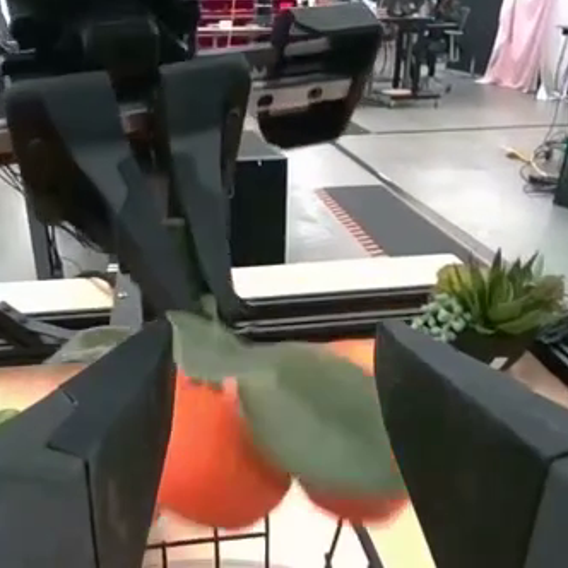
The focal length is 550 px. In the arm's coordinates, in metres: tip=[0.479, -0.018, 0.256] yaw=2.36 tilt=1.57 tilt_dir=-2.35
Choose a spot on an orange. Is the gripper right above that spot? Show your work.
Orange: at (223, 488)
Going straight down, the gripper lands at: (276, 393)
Gap right in the image: about -0.012 m
Gap up in the image: about -0.003 m
Image right, in the arm's axes = (cos(yaw), sin(yaw)) = (cos(2.36), sin(2.36)) = (-0.710, 0.704)
Image up, in the arm's axes = (-sin(yaw), cos(yaw)) = (-0.704, -0.710)
Move = gap right * image right + gap up * image up = -0.012 * (-0.710, 0.704) + (-0.003) * (-0.704, -0.710) = (0.011, -0.006) m
Target = tip + move = (0.479, -0.018) + (0.011, -0.006) = (0.490, -0.024) m
Distance to move = sqrt(0.011^2 + (-0.006)^2) = 0.013 m
Lined up (within 0.02 m)? 0.013 < 0.02, so yes
